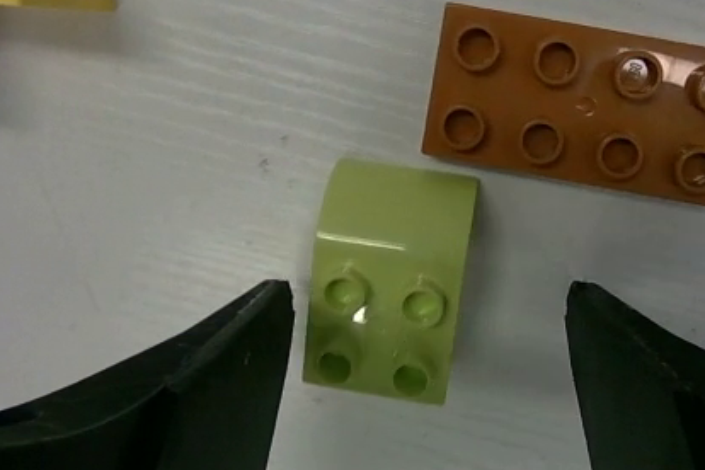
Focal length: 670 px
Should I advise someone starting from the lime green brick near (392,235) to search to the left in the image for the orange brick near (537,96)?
no

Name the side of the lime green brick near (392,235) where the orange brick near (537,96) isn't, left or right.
left

